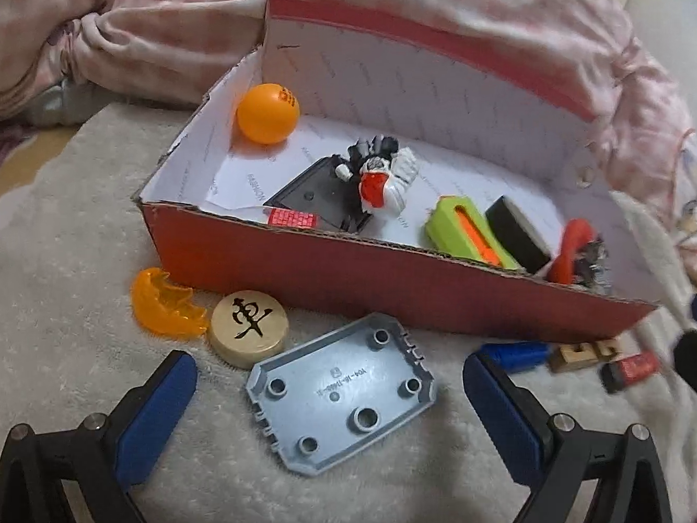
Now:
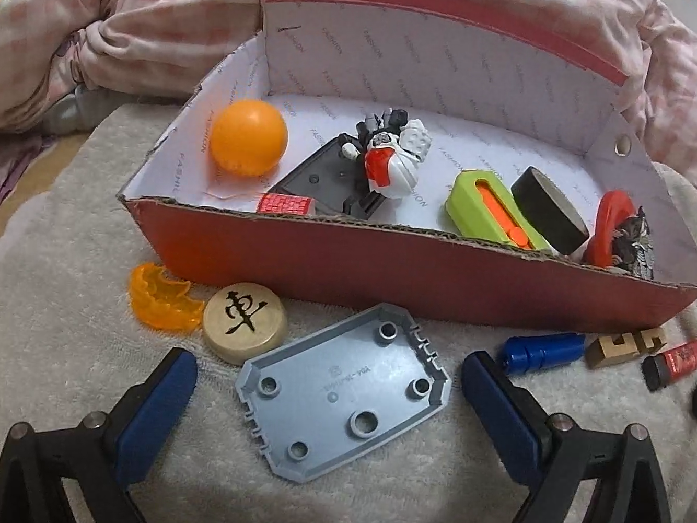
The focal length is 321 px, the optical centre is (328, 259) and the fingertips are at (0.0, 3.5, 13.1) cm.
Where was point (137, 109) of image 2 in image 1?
[126, 110]
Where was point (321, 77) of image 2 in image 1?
[311, 97]
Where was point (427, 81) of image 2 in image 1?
[410, 109]
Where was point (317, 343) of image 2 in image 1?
[319, 347]
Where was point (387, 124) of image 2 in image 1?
[379, 150]
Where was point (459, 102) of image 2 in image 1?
[437, 131]
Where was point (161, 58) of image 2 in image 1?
[158, 61]
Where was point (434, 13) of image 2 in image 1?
[427, 47]
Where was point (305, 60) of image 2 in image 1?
[298, 80]
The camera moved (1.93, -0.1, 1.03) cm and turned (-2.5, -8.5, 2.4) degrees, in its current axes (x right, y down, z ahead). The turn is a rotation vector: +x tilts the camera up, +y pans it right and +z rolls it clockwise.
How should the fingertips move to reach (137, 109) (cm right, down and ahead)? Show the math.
In image 1: (126, 110)
Lens distortion: too large to triangulate
Depth ≈ 20.8 cm
Right of the camera ≈ -15.8 cm
Down from the camera ≈ -12.3 cm
Offset = (right, down, depth) - fingertips = (-15.8, -12.3, 20.8) - (0.0, 3.5, 13.1) = (-15.8, -15.8, 7.7) cm
If I closed now, would that point be between the fingertips? no
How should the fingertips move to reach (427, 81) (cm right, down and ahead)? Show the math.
In image 1: (410, 109)
Lens distortion: too large to triangulate
Depth ≈ 19.3 cm
Right of the camera ≈ 6.9 cm
Down from the camera ≈ -12.6 cm
Offset = (right, down, depth) - fingertips = (6.9, -12.6, 19.3) - (0.0, 3.5, 13.1) = (6.9, -16.1, 6.2) cm
If I closed now, would that point be between the fingertips? no
